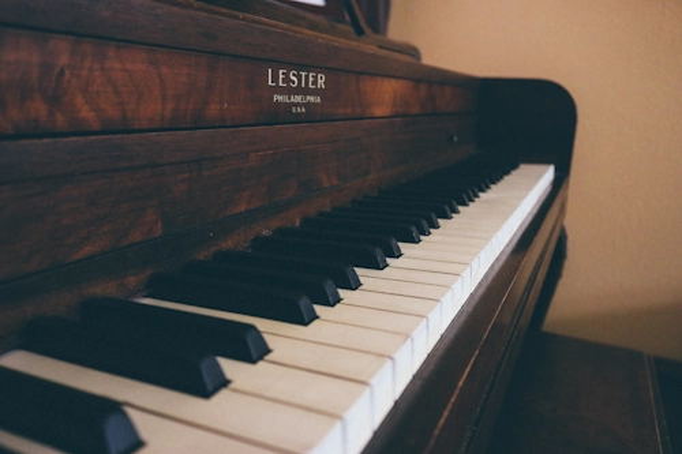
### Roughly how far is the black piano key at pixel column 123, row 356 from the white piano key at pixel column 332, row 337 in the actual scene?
9.2 centimetres

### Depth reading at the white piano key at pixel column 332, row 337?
34.9 centimetres

